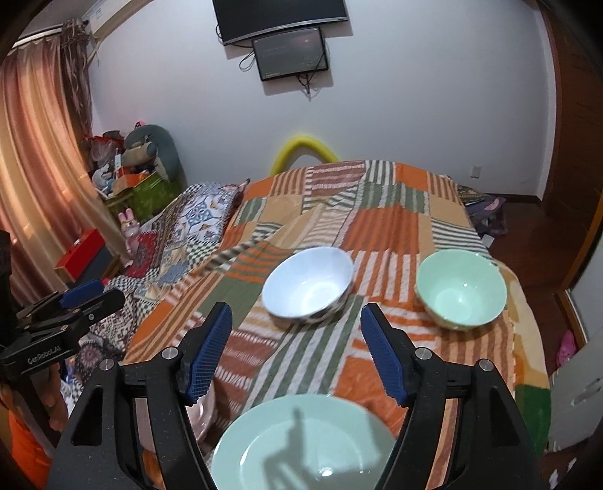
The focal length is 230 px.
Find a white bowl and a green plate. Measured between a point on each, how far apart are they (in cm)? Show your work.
White bowl: at (309, 283), depth ≈ 38.9 cm
Green plate: at (305, 445), depth ≈ 18.4 cm
Difference across the image ≈ 15.3 cm
Depth difference = 38.9 - 18.4 = 20.5 cm
Total distance = √(difference across the image² + depth difference²) = √(15.3² + 20.5²) = 25.6 cm
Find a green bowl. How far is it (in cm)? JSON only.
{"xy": [462, 288], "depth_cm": 28.8}
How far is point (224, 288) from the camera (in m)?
0.446
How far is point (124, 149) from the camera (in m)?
1.331
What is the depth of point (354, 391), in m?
0.228
